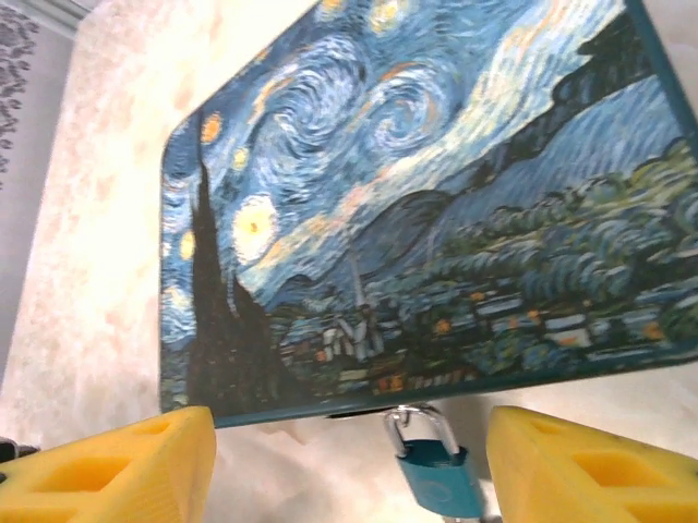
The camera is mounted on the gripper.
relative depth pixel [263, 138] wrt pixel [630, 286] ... 73mm
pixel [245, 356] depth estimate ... 133mm
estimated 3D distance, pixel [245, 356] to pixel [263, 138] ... 73mm
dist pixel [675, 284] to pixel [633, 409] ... 81mm
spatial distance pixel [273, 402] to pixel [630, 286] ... 93mm
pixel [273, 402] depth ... 122mm
